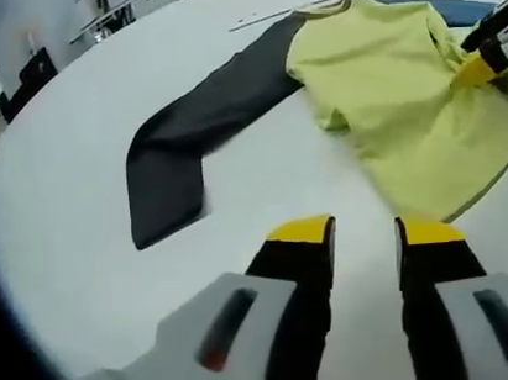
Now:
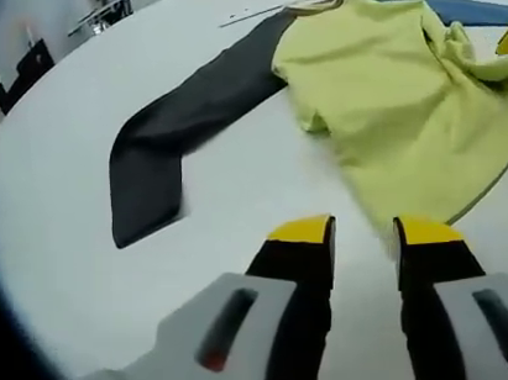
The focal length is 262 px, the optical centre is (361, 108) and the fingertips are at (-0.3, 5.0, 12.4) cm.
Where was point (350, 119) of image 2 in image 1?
[367, 115]
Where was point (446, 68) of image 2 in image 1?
[453, 68]
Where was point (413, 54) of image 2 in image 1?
[422, 55]
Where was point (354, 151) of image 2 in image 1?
[372, 144]
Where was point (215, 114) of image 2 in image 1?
[233, 115]
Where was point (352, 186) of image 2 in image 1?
[372, 178]
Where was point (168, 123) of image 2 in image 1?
[185, 126]
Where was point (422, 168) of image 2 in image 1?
[434, 160]
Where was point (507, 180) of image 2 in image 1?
out of view
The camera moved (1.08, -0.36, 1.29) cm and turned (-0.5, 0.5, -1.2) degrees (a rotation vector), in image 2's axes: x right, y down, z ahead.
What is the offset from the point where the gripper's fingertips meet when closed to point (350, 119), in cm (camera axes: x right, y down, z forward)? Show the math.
Same point in image 1: (367, 115)
Lens distortion: small
Without the rotation = (367, 115) rotated by (0.5, -0.5, 1.2) degrees = (365, 113)
Parallax in x = 365 − 350 = 15 px
Pixels from centre = 365 − 361 = 4 px
Depth = (focal length × move right − pixels from centre × move ahead) / parallax = (262 × 1.08 − 4 × 1.29) / 15 = (282.96 − 5.16) / 15 = 277.8 / 15 = 18.5 cm
Right of the camera = (x − centre x) × depth / focal length = (350 − 361) × 18.5 / 262 = -0.8 cm
Down from the camera = (y − centre y) × depth / focal length = (119 − 108) × 18.5 / 262 = 0.8 cm
Offset = (right, down, depth) − fingertips = (-0.8, 0.8, 18.5) − (-0.3, 5.0, 12.4) = (-0.5, -4.2, 6.1) cm
Would the fingertips close on that exact spot? no
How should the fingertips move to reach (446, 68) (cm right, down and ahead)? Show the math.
Same point in image 1: (453, 68)
Lens distortion: small
Without the rotation = (453, 68) rotated by (0.5, -0.5, 1.2) degrees = (451, 68)
Parallax in x = 451 − 446 = 5 px, too small to triangulate
Estimated depth ≈ 26.5 cm
Right of the camera ≈ 9.1 cm
Down from the camera ≈ -4.3 cm
Offset = (right, down, depth) − fingertips = (9.1, -4.3, 26.5) − (-0.3, 5.0, 12.4) = (9.4, -9.3, 14.1) cm
Would the fingertips close on that exact spot? no
